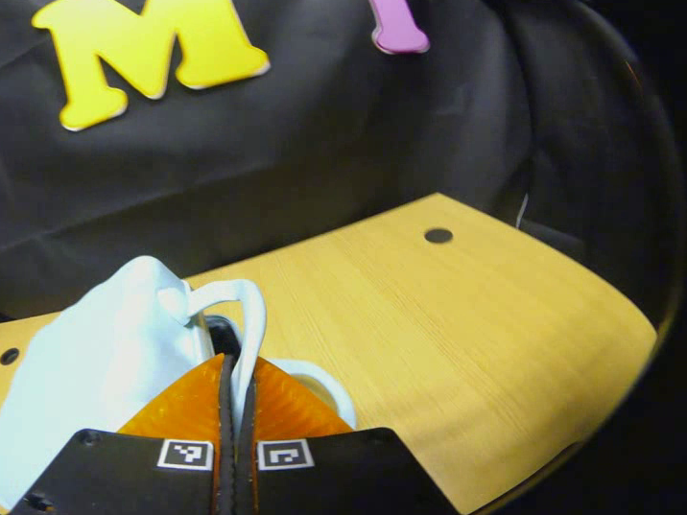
As for the spot at pixel (475, 203) and the bare wooden table at (446, 312), the farther away is the spot at pixel (475, 203).
As for the spot at pixel (91, 41) and the spot at pixel (10, 343), the farther away is the spot at pixel (10, 343).
As for the spot at pixel (224, 394) and the spot at pixel (337, 265), the farther away is the spot at pixel (337, 265).
